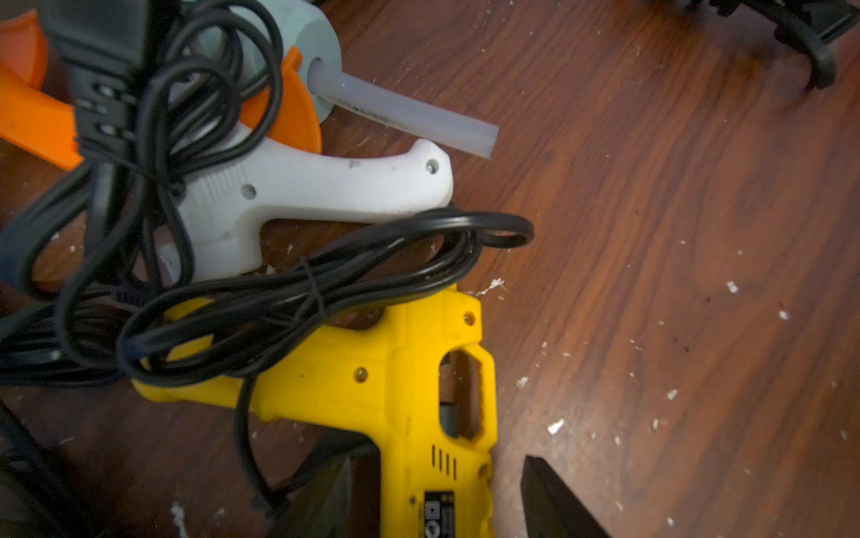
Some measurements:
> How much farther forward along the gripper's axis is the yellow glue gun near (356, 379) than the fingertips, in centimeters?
approximately 0.8 centimetres
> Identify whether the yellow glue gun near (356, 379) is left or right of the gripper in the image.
left
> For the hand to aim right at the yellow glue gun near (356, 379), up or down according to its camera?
up
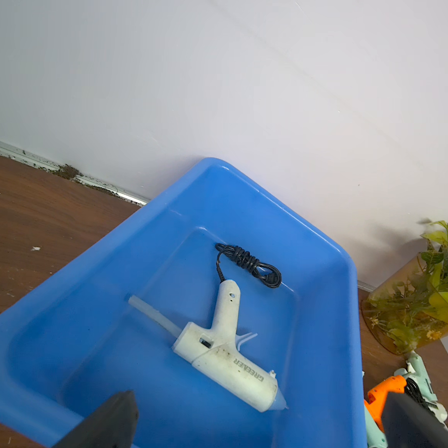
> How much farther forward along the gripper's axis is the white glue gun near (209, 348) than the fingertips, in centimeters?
approximately 16.6 centimetres
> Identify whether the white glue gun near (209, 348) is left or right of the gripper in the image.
left
